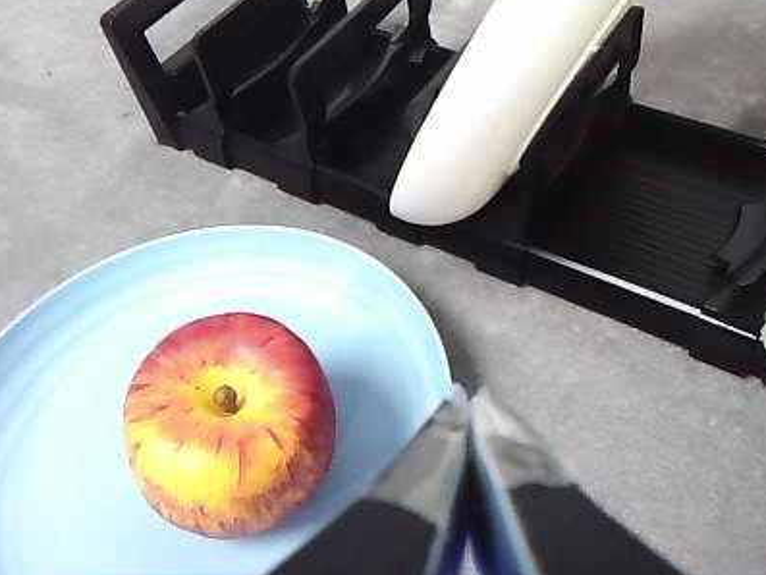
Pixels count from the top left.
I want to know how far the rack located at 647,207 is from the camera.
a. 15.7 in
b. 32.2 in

a. 15.7 in

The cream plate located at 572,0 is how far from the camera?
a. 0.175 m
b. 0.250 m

b. 0.250 m

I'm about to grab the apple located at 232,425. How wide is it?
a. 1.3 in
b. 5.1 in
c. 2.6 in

c. 2.6 in

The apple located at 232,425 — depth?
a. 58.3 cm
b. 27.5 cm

b. 27.5 cm

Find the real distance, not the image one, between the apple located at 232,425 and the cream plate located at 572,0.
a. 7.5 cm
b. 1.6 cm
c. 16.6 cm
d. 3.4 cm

c. 16.6 cm

